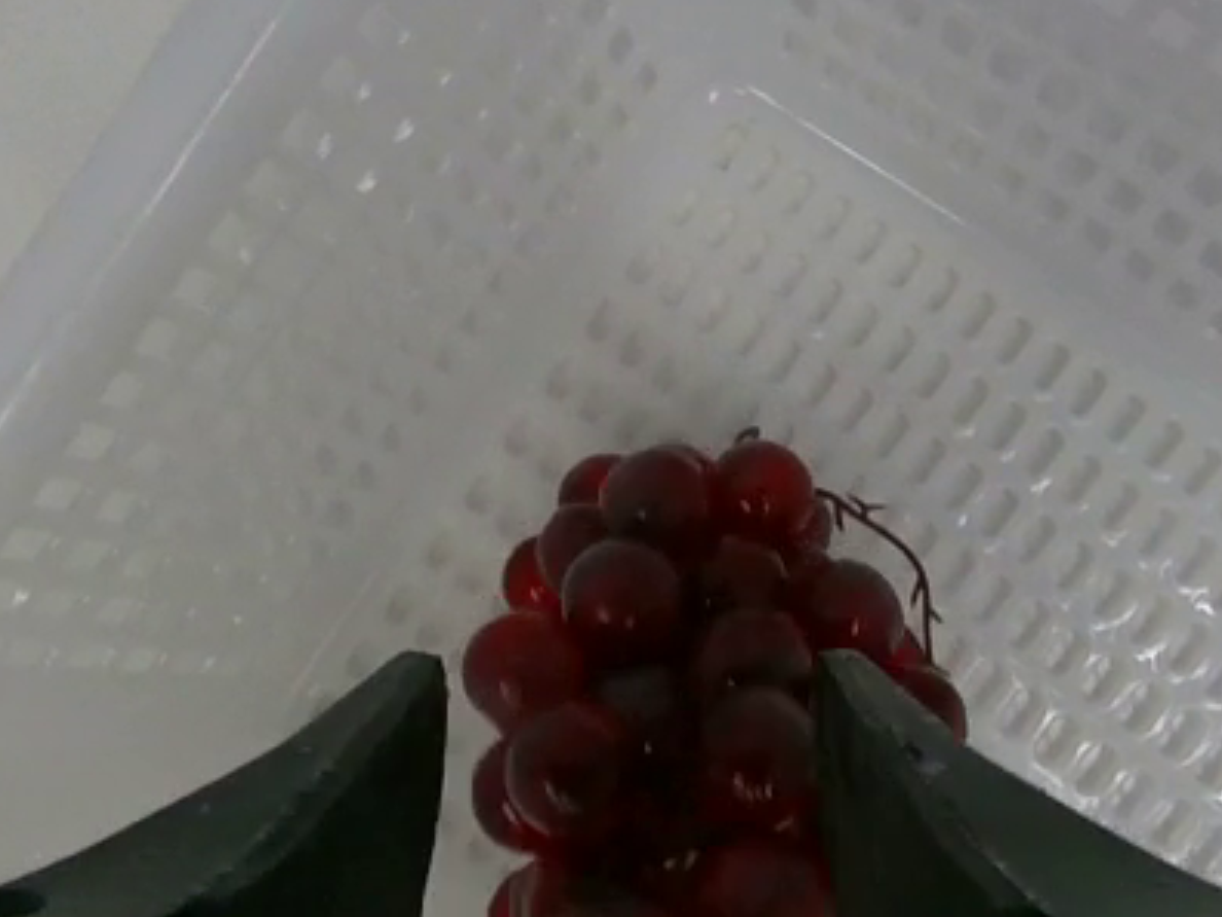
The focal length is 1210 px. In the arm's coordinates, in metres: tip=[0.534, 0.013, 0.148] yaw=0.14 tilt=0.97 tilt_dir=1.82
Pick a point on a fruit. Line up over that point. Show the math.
Fruit: pixel (523, 662)
Spot straight below the gripper: (684, 658)
Offset right in the picture: about -0.026 m
Offset up in the picture: about -0.001 m
Picture right, in the arm's axes = (cos(yaw), sin(yaw)) = (cos(0.14), sin(0.14)) = (0.990, 0.140)
Picture up, in the arm's axes = (-sin(yaw), cos(yaw)) = (-0.140, 0.990)
Move = offset right * picture right + offset up * picture up = -0.026 * (0.990, 0.140) + (-0.001) * (-0.140, 0.990) = (-0.026, -0.005) m
Goal = tip + move = (0.534, 0.013) + (-0.026, -0.005) = (0.508, 0.008) m
Distance to move = sqrt((-0.026)^2 + (-0.005)^2) = 0.026 m
Lined up to begin with (within 0.02 m)? 0.026 >= 0.02, so no
